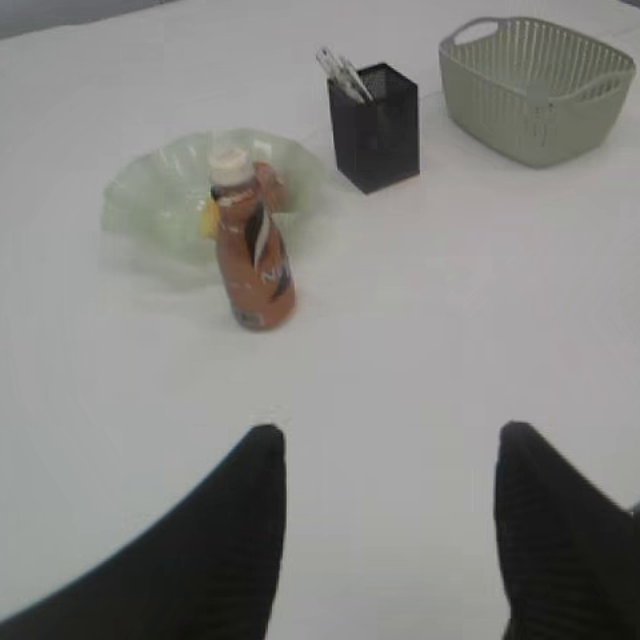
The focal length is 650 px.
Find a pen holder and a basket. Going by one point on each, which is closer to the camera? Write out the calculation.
Pen holder: pixel (375, 134), depth ≈ 67.8 cm
Basket: pixel (539, 80), depth ≈ 84.7 cm
Comparison: 67.8 < 84.7
Closer: pen holder
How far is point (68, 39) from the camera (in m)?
1.100
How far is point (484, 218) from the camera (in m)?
0.672
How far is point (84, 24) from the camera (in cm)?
114.1
